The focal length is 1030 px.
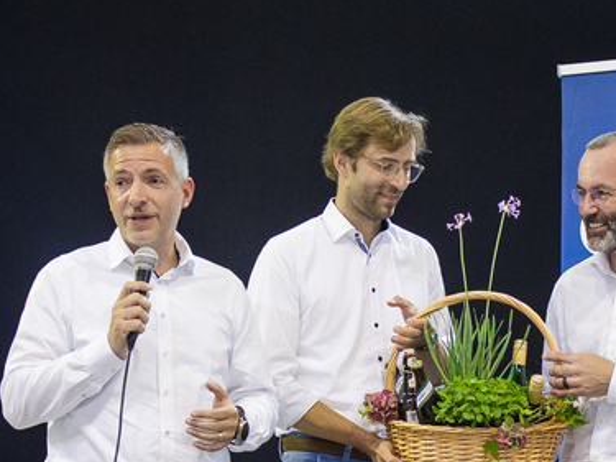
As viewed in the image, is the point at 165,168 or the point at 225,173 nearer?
the point at 165,168

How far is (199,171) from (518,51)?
1611 mm

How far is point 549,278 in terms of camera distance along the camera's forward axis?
188 inches

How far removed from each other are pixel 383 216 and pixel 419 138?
24 cm

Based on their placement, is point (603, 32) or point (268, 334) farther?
point (603, 32)

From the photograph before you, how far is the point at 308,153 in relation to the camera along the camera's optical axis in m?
4.81

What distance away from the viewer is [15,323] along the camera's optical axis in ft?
15.2

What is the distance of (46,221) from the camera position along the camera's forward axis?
4725mm

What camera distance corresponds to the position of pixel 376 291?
2868mm

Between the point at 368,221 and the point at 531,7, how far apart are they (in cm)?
245

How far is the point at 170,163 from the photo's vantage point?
2.72 meters

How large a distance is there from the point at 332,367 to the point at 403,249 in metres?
0.41

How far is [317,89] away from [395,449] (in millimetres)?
2661

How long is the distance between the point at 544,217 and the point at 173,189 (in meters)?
2.56

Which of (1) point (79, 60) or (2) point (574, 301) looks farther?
(1) point (79, 60)

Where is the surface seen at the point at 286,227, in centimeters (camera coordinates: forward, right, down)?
(477, -10, -1)

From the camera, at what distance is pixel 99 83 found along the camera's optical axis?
4830mm

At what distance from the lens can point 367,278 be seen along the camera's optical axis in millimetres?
2871

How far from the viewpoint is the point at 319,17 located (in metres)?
4.90

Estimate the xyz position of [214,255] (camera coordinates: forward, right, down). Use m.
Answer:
(4.74, -0.42, 0.11)

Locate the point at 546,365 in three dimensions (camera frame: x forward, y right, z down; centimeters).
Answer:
(261, 61, 35)
